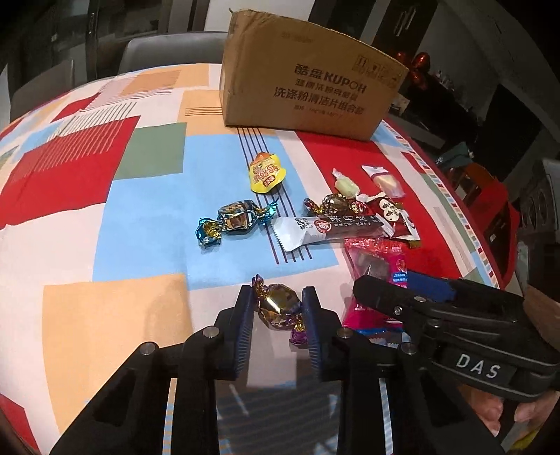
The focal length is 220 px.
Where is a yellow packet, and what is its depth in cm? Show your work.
Position in the image: (265, 171)
Opposite edges: (250, 181), (279, 160)
Size in the image = sqrt((279 - 250)**2 + (181 - 160)**2) = 36 px
Actual size ~ 3.2 cm
Depth = focal length * actual size / size in the image = 220 * 3.2 / 36 = 19.6 cm
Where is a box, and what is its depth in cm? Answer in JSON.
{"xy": [290, 73], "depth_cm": 18.7}
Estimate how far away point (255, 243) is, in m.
0.155
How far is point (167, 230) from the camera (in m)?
0.143
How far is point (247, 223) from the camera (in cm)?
14.9
